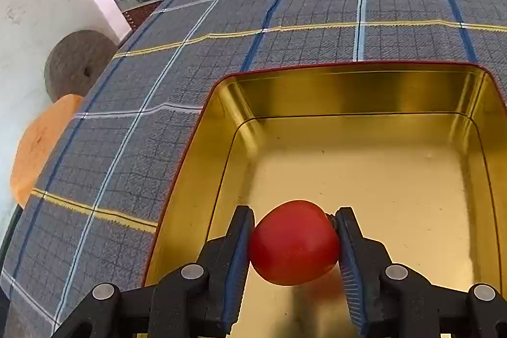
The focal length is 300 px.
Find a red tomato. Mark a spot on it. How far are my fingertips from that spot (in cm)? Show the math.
Where the fingertips would meet: at (291, 214), depth ≈ 13.1 cm
Red tomato: at (294, 243), depth ≈ 9.8 cm
Ahead = object depth − fingertip depth = 9.8 − 13.1 = -3.3 cm
Right of the fingertips ≈ 0.1 cm
Down from the fingertips ≈ 0.2 cm
Total distance = √(ahead² + right² + down²) = √((-3.3)² + 0.1² + 0.2²) = 3.3 cm
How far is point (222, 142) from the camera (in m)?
0.196
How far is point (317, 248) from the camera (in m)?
0.099
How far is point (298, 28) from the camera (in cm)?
29.1
